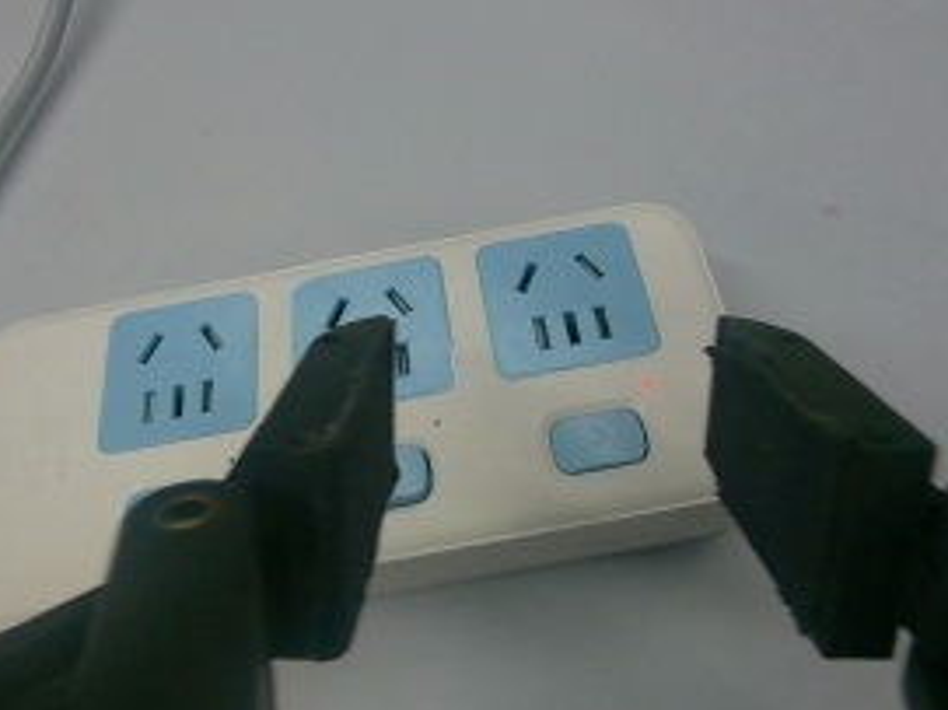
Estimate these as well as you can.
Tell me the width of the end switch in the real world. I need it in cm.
The end switch: about 1.1 centimeters.
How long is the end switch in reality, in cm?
I'd say 1.8 centimeters.
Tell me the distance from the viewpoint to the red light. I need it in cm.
14.9 centimeters from the camera.
